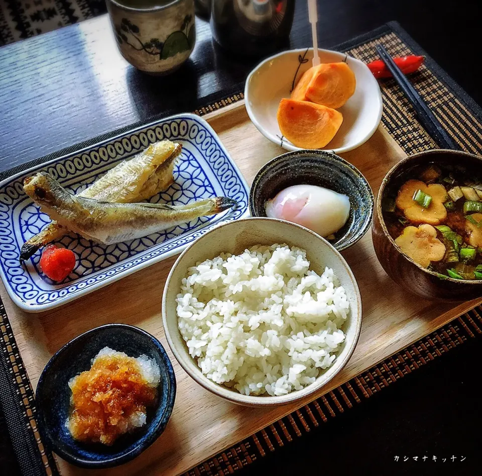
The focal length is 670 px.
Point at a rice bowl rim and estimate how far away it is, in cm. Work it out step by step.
Location: (262, 399)
Opposite edges: (164, 332), (360, 323)
Apparent size = sqrt((360 - 164)**2 + (332 - 323)**2) = 196 px
True size ~ 11.2 cm
Distance from the camera = focal length * true size / apparent size = 670 * 11.2 / 196 = 38.3 cm
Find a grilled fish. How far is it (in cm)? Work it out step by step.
Location: (112, 214)
Opposite edges: (26, 193), (231, 206)
Apparent size = sqrt((231 - 26)**2 + (206 - 193)**2) = 205 px
True size ~ 14.4 cm
Distance from the camera = focal length * true size / apparent size = 670 * 14.4 / 205 = 47.1 cm
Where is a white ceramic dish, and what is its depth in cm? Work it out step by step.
Location: (237, 245)
Opposite edges: (163, 294), (359, 294)
Apparent size = 359 - 163 = 196 px
True size ~ 12.3 cm
Distance from the camera = focal length * true size / apparent size = 670 * 12.3 / 196 = 42.0 cm
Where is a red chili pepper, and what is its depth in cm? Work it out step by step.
Location: (399, 62)
Opposite edges: (370, 70), (423, 61)
Apparent size = sqrt((423 - 370)**2 + (70 - 61)**2) = 54 px
True size ~ 4.6 cm
Distance from the camera = focal length * true size / apparent size = 670 * 4.6 / 54 = 57.1 cm
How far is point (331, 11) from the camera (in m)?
0.652
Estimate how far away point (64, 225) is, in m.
0.466
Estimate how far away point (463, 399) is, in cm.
44.4
